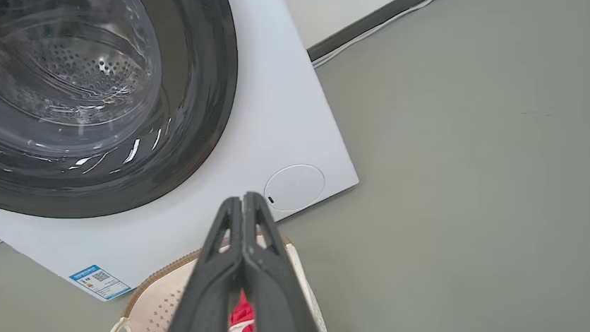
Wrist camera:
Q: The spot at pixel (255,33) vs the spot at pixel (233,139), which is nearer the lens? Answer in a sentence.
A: Between the spot at pixel (233,139) and the spot at pixel (255,33), the nearer to the camera turns out to be the spot at pixel (255,33).
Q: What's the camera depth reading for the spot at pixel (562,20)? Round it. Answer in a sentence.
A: The camera is separated from the spot at pixel (562,20) by 0.80 m.
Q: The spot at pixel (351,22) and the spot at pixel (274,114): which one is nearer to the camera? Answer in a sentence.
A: The spot at pixel (351,22) and the spot at pixel (274,114) differ in depth, and the closer of them is the spot at pixel (274,114).
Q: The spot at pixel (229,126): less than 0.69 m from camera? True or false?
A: True
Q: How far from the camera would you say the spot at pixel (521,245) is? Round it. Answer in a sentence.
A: From the lens, the spot at pixel (521,245) is about 0.51 m away.
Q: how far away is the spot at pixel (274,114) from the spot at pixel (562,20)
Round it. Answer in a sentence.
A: The spot at pixel (274,114) lies at a distance from the spot at pixel (562,20) of about 0.66 m.
